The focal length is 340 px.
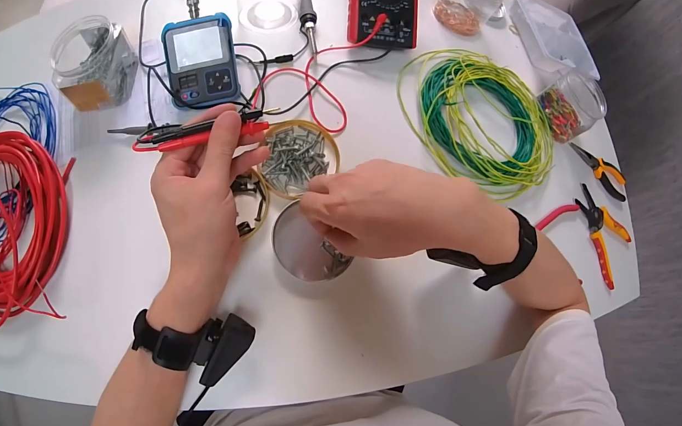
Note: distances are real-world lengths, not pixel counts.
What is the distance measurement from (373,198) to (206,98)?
217mm

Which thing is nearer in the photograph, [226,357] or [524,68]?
[226,357]

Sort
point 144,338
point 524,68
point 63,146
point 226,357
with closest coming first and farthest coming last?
1. point 144,338
2. point 226,357
3. point 63,146
4. point 524,68

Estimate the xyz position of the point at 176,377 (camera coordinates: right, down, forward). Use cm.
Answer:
(-13.7, 13.9, 23.8)

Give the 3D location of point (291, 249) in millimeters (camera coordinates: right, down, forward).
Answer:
(-48, 36, 328)

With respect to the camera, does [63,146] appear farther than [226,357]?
Yes

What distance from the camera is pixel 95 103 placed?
0.32m

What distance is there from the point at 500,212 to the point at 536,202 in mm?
211

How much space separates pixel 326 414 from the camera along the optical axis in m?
0.34

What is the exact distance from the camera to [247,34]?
15.47 inches

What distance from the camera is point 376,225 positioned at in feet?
0.79

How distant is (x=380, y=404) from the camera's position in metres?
0.35

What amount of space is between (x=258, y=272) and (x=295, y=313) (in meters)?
0.05

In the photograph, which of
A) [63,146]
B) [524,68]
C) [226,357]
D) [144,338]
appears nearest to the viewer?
[144,338]

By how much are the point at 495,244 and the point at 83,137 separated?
1.447ft

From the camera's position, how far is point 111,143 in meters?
0.31

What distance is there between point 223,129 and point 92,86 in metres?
0.25

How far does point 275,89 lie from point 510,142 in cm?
31.3

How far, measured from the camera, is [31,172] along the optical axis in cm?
25.5

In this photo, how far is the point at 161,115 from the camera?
337 millimetres

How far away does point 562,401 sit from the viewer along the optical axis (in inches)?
8.05

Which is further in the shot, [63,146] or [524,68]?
[524,68]

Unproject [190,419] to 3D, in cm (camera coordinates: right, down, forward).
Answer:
(-22.5, 31.5, 41.1)
